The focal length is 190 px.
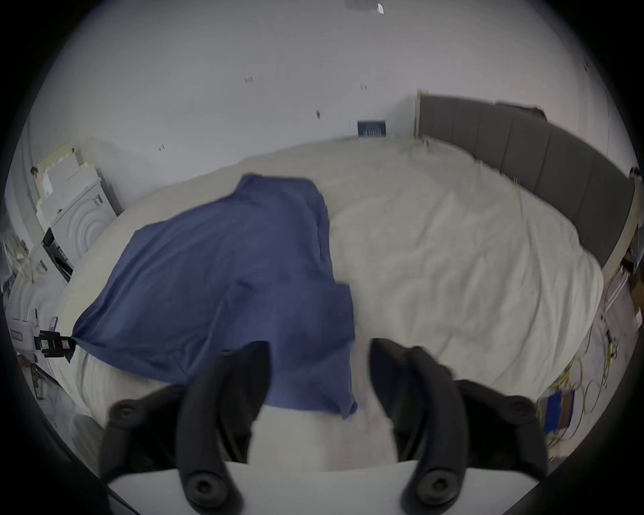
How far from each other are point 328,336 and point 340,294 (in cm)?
5.5

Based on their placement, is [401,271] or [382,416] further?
[401,271]

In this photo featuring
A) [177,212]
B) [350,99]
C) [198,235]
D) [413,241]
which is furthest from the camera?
[350,99]

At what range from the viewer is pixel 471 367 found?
14.9 cm

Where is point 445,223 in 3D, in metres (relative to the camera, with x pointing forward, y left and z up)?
(0.325, -0.244, 0.069)

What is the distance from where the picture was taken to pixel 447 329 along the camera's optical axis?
0.19 metres

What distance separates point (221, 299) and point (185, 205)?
509 millimetres

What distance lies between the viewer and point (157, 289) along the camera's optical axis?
275mm

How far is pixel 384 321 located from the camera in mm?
213

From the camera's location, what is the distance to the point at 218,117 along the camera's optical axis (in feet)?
2.51

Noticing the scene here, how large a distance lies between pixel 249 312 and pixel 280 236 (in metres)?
0.15

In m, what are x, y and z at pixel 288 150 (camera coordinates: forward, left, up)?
(0.874, 0.174, 0.554)

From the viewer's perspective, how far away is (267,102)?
2.518 ft

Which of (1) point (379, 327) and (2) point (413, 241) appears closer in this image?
(1) point (379, 327)

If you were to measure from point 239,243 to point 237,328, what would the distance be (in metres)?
0.17

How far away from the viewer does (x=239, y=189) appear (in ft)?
1.50

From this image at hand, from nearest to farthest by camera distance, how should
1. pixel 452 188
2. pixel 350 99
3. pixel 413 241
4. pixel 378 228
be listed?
1. pixel 413 241
2. pixel 378 228
3. pixel 452 188
4. pixel 350 99

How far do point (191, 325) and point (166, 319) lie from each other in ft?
0.19

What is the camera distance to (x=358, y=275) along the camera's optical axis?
0.27 m

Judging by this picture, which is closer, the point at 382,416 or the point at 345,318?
the point at 382,416

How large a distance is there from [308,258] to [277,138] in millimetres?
956

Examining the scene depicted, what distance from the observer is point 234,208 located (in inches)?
16.89

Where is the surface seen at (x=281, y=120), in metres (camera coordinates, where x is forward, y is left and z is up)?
(0.853, 0.220, 0.753)
